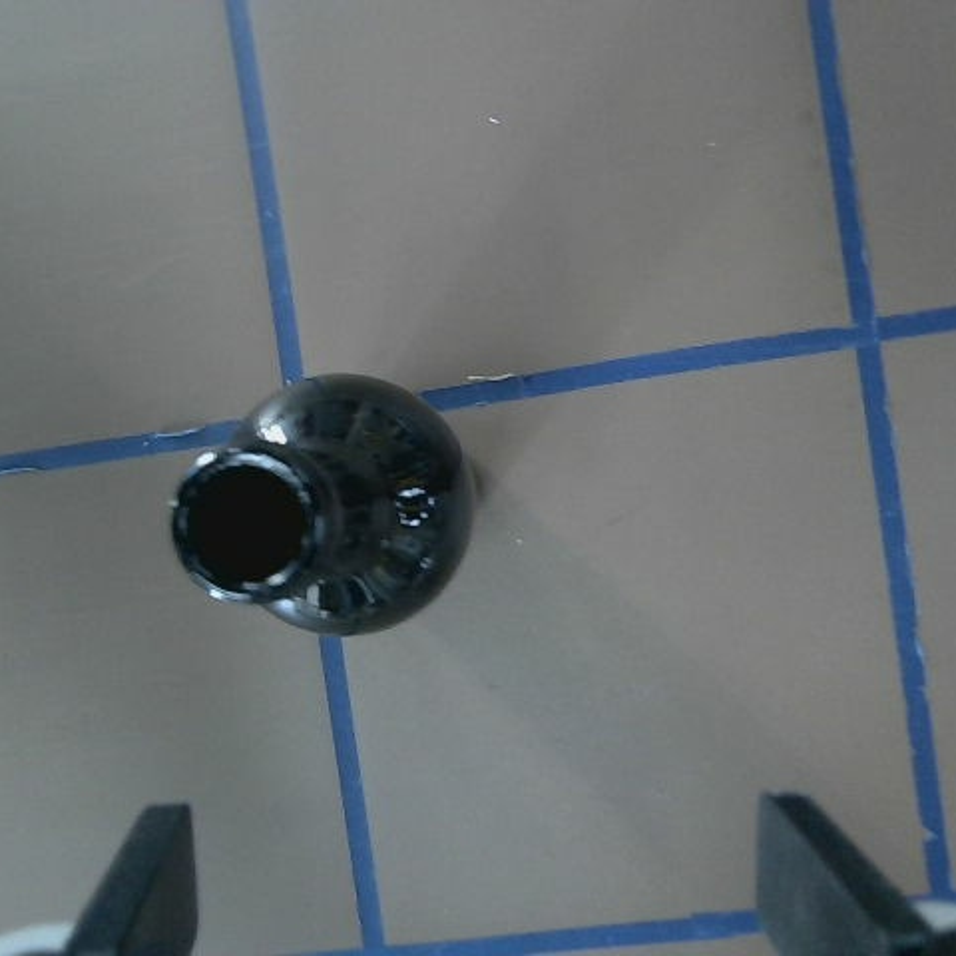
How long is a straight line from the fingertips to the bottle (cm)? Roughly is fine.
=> approx. 6 cm
